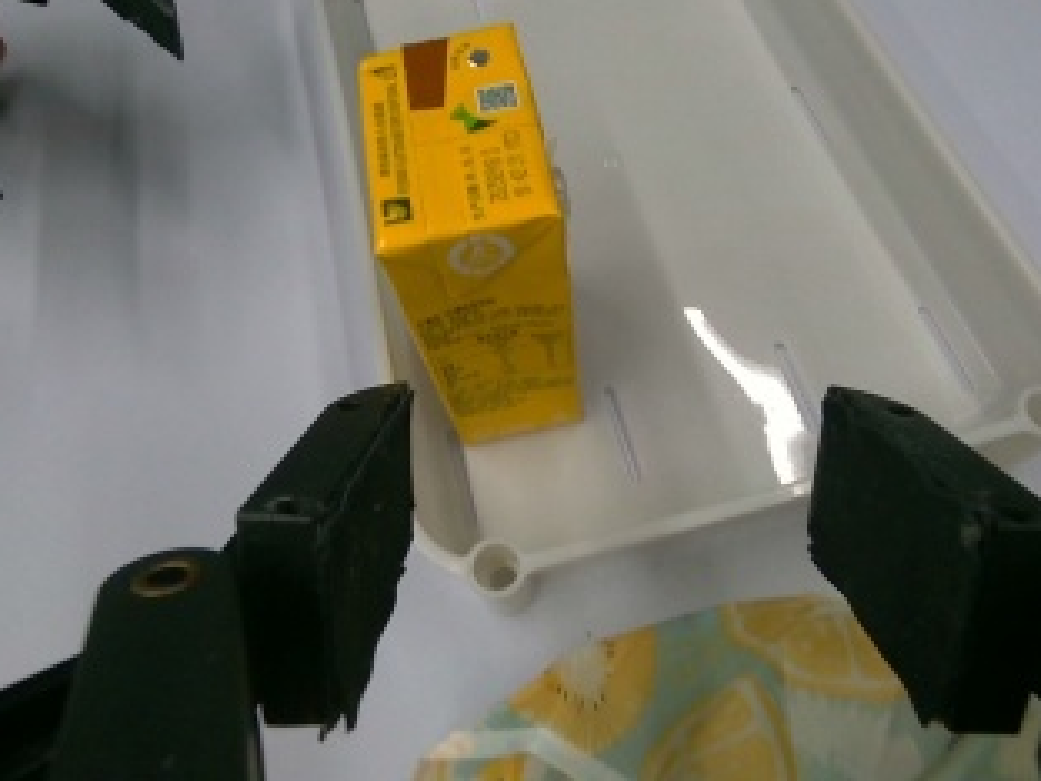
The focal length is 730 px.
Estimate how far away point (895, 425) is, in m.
0.09
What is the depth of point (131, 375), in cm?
26.7
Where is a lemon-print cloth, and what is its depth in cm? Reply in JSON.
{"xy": [749, 689], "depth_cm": 15.2}
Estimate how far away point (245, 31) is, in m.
0.35
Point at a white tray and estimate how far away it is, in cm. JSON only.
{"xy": [795, 255], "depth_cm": 27.7}
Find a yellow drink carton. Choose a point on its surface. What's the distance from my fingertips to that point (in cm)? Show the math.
Where the fingertips would meet: pixel (600, 423), depth ≈ 11.2 cm
Yellow drink carton: pixel (468, 211), depth ≈ 15.5 cm
Ahead = object depth - fingertip depth = 15.5 - 11.2 = 4.3 cm
Right of the fingertips ≈ -2.5 cm
Down from the fingertips ≈ -4.3 cm
Straight-line distance = √(ahead² + right² + down²) = √(4.3² + (-2.5)² + (-4.3)²) = 6.6 cm
